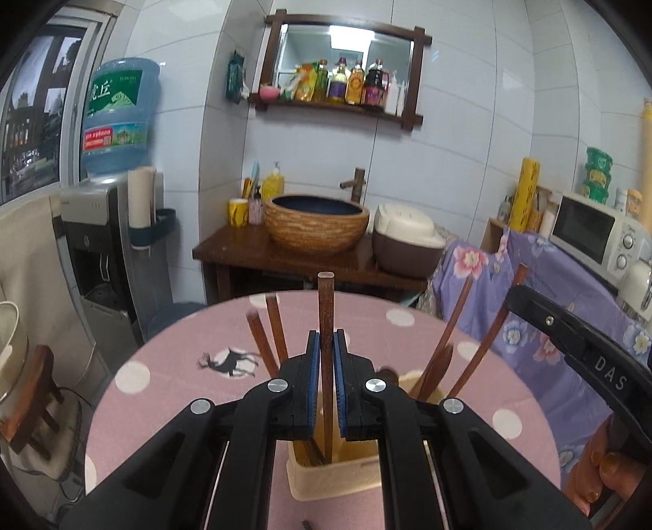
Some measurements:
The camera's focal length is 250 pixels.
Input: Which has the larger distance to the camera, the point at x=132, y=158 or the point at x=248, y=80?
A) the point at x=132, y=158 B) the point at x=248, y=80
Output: B
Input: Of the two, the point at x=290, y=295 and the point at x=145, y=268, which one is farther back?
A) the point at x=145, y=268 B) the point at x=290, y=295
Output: A
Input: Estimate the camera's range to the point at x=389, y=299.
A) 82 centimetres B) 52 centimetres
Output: A
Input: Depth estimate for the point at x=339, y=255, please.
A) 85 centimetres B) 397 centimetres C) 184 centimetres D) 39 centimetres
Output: A
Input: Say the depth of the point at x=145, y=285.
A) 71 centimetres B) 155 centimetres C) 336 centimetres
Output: A
